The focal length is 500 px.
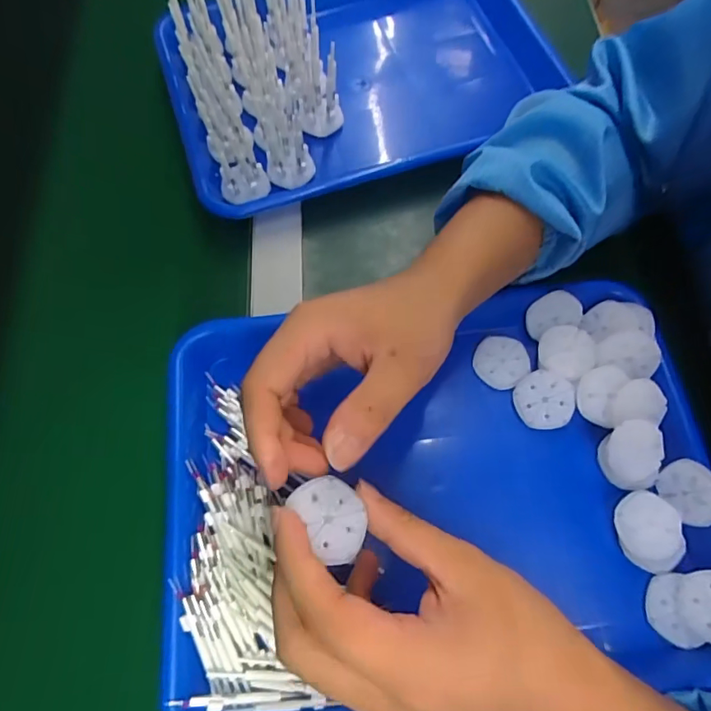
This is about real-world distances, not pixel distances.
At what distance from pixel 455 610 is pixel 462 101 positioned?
0.427 metres

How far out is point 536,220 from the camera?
0.314 metres

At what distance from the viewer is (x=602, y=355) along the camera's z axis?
0.334m

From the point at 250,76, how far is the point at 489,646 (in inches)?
18.06

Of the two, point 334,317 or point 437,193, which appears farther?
point 437,193

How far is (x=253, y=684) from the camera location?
27.9 centimetres

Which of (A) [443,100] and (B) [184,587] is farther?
(A) [443,100]

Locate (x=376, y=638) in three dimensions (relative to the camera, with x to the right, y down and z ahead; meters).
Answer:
(0.008, 0.109, 0.193)

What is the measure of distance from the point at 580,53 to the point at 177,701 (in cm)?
84.8

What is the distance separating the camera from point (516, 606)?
21.9 centimetres

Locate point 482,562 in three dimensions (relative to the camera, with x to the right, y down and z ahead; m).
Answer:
(0.058, 0.094, 0.228)

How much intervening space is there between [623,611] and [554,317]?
189 mm

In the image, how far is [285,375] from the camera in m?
0.240

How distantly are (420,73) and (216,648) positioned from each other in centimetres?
49.7

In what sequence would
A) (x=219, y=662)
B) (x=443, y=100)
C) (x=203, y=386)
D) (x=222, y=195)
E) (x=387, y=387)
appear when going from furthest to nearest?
(x=443, y=100) → (x=222, y=195) → (x=203, y=386) → (x=219, y=662) → (x=387, y=387)

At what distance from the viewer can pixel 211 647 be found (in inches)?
10.97

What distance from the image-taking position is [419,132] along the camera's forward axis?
0.439m

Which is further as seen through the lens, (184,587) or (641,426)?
(641,426)

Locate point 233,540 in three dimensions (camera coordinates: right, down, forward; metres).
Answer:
(-0.074, 0.112, 0.304)

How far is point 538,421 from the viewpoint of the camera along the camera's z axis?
0.336 metres

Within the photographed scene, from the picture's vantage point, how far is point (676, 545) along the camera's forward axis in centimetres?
30.0

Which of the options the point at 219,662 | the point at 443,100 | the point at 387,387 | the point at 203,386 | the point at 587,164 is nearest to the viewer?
the point at 387,387

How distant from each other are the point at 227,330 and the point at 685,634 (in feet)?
1.088
